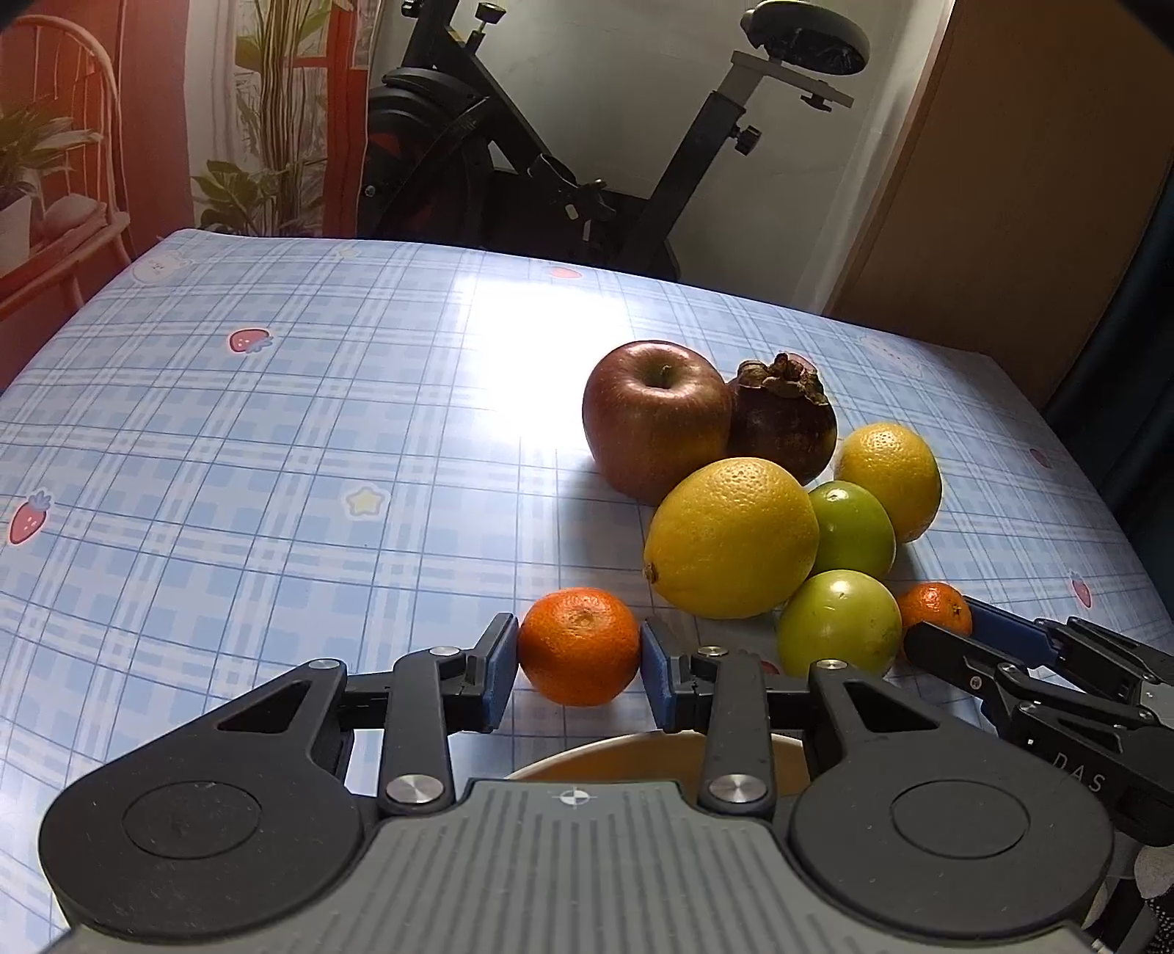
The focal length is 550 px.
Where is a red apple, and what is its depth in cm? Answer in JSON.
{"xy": [658, 409], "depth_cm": 19.8}
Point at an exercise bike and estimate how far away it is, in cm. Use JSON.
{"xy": [438, 111], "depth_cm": 82.4}
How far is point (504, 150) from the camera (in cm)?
86.0
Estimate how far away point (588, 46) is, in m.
0.887
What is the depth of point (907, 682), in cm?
19.4
